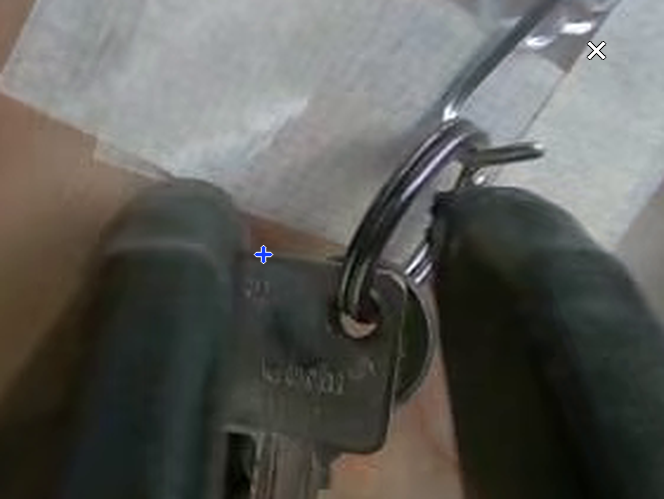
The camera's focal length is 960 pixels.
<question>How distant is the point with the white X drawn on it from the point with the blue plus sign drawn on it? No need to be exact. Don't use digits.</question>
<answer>Five centimetres</answer>
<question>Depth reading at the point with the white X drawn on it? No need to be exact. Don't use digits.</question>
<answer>Twelve centimetres</answer>
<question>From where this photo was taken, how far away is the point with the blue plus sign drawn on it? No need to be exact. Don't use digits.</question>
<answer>Twelve centimetres</answer>
